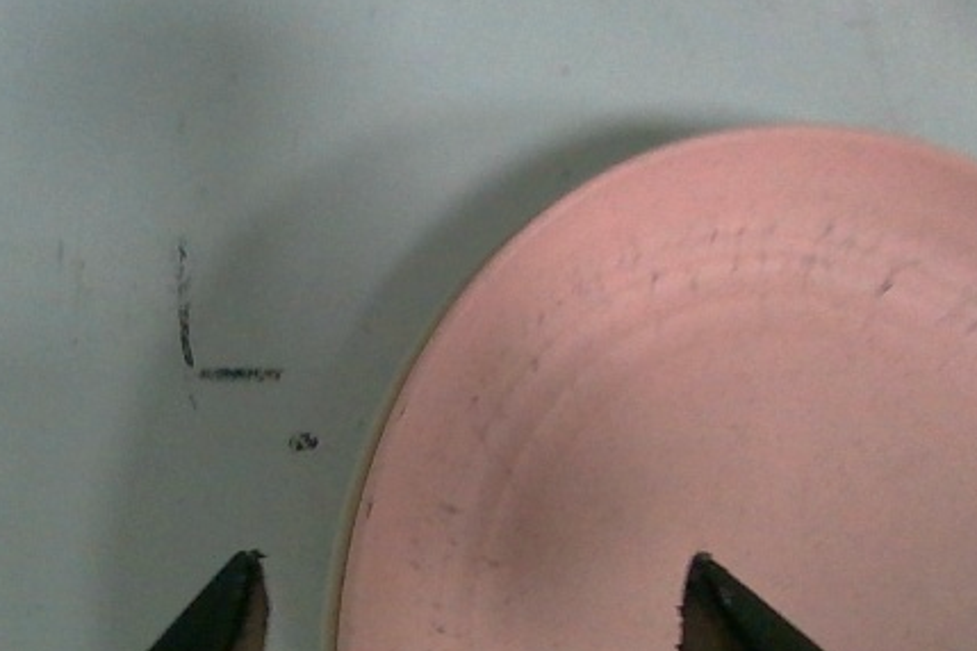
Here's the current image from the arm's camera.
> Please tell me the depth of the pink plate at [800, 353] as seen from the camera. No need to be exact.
0.21 meters
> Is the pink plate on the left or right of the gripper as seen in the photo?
Right
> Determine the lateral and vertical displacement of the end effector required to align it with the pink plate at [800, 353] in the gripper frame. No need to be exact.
Right 0.09 meters and down 0.03 meters
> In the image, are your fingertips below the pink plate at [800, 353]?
Yes
